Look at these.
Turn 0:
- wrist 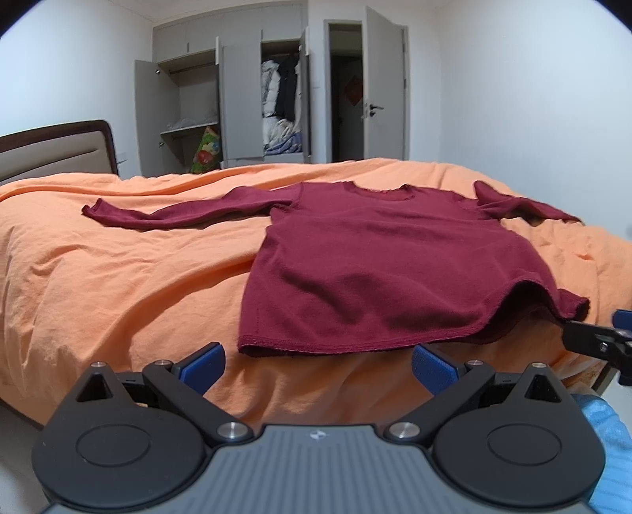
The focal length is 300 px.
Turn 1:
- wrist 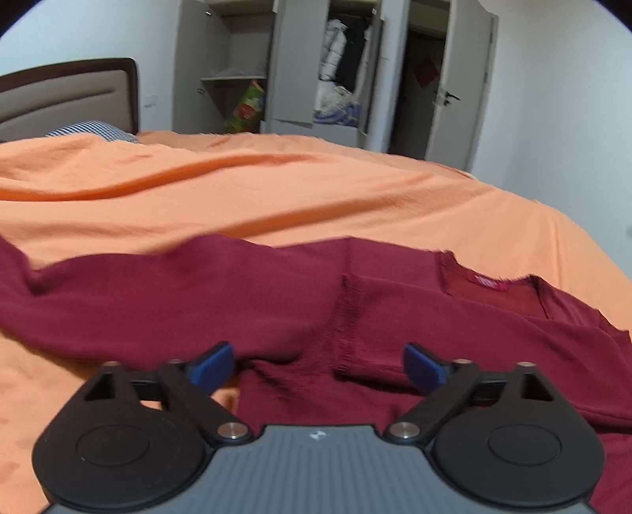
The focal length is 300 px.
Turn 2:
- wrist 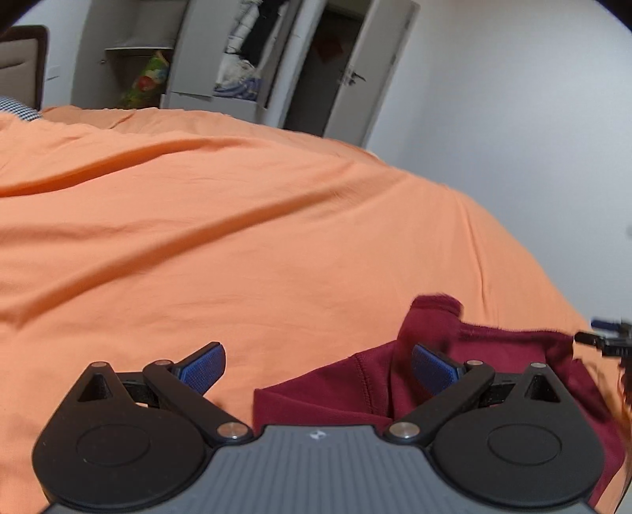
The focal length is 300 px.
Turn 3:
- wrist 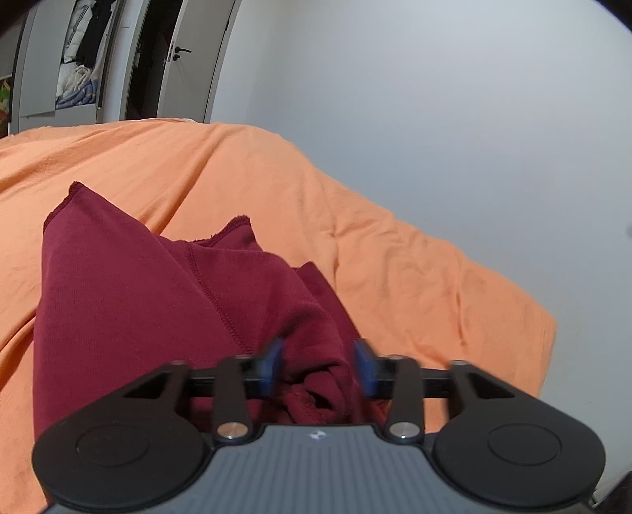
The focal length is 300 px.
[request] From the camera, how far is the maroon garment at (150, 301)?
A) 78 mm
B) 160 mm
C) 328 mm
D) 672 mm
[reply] B
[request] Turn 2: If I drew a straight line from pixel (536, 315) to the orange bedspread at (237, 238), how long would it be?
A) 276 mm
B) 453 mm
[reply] B
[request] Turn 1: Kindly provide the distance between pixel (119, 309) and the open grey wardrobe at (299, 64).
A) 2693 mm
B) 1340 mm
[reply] A
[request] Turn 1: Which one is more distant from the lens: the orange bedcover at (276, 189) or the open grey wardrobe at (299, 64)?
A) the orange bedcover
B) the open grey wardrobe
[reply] B
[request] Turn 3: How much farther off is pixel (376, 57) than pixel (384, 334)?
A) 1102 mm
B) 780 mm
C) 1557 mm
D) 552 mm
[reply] A
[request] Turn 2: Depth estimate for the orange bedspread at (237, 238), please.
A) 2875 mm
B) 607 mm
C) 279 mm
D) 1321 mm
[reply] C
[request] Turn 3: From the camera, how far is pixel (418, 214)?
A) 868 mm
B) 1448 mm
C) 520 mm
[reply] B
